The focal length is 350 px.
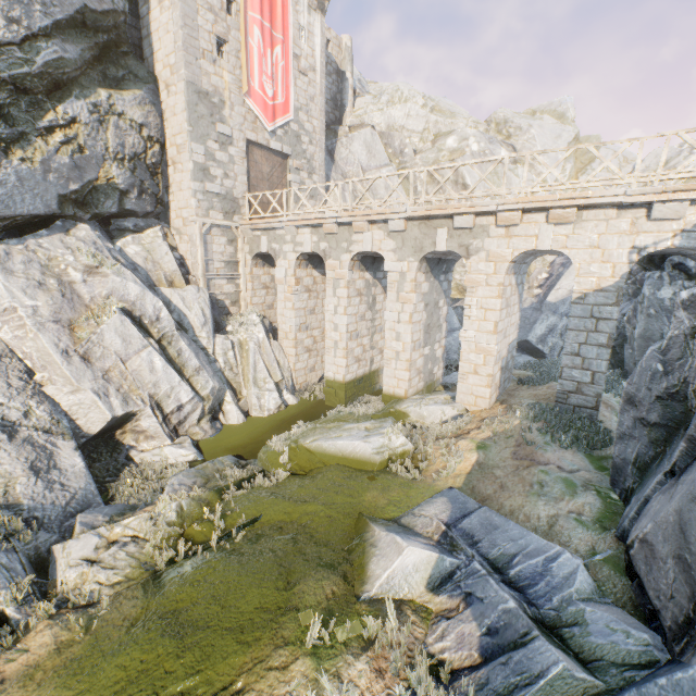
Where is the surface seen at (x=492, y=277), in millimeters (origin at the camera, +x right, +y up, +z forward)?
(4587, 2233, 11078)

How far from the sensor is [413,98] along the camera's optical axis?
93.6 feet

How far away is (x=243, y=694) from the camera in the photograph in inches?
172

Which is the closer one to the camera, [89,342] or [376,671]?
[376,671]

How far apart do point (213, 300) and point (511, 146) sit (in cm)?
2707

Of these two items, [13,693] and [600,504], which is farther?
[600,504]

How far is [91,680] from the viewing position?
4.91 meters

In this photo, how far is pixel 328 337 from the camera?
15398 mm

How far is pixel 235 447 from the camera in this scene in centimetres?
1265

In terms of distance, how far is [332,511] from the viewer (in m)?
7.79

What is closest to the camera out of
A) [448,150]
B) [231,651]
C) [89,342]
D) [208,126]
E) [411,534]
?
[231,651]

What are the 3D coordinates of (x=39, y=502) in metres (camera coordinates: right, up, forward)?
(-7.57, -3.81, 8.55)

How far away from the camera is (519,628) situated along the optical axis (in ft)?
15.3

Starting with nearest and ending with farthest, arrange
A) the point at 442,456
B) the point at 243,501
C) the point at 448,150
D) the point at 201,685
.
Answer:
the point at 201,685
the point at 243,501
the point at 442,456
the point at 448,150

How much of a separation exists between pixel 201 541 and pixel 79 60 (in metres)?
16.3

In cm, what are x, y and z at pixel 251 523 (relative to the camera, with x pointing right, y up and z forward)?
(-217, -396, 784)

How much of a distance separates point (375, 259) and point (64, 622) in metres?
14.3

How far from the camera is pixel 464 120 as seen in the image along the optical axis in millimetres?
29781

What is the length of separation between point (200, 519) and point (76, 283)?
8911 mm

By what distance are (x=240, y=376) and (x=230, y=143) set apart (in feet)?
35.8

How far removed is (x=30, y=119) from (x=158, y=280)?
6.01 m

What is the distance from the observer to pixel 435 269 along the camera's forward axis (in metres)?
14.0
